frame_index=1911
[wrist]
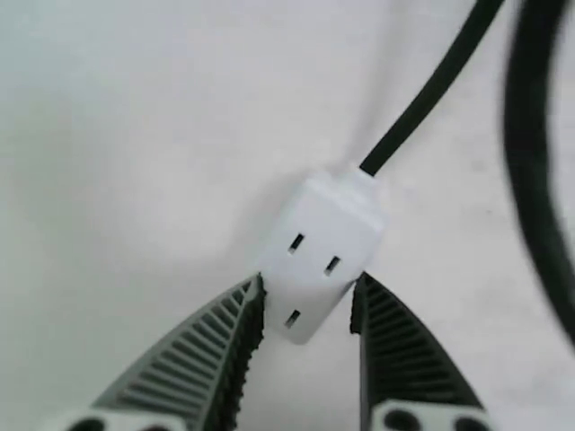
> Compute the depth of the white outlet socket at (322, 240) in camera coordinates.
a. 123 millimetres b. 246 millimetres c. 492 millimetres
a.
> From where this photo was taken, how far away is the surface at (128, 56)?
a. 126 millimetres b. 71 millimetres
a.
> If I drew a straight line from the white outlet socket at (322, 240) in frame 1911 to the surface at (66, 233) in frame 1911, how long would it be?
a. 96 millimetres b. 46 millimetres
a.
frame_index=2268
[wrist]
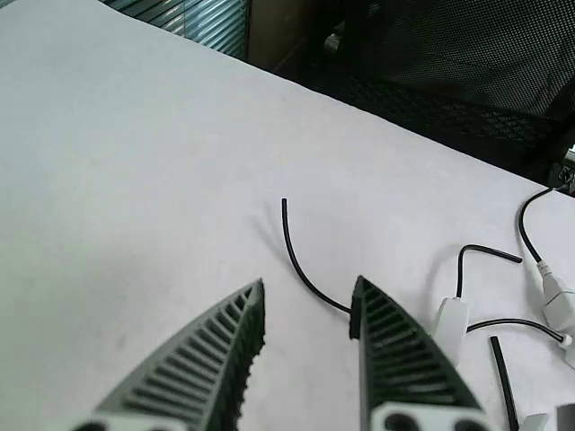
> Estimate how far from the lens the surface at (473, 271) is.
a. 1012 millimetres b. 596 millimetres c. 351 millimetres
c.
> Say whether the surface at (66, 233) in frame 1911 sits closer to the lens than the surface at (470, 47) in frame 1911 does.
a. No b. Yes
a.
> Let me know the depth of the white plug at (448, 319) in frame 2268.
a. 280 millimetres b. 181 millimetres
a.
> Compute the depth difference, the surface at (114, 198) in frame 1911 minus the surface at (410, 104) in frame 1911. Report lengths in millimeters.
22 millimetres
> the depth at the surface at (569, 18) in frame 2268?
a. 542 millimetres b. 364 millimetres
a.
